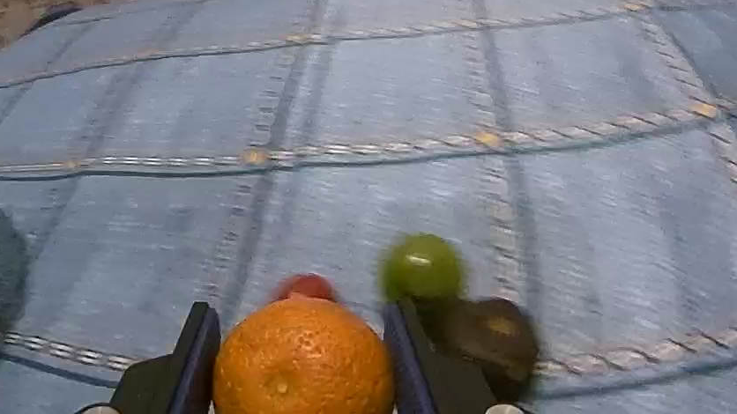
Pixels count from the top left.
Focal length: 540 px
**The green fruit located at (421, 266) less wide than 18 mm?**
No.

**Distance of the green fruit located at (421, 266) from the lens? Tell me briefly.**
About 190 mm.

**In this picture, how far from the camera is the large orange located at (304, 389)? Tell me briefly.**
Depth: 99 mm.

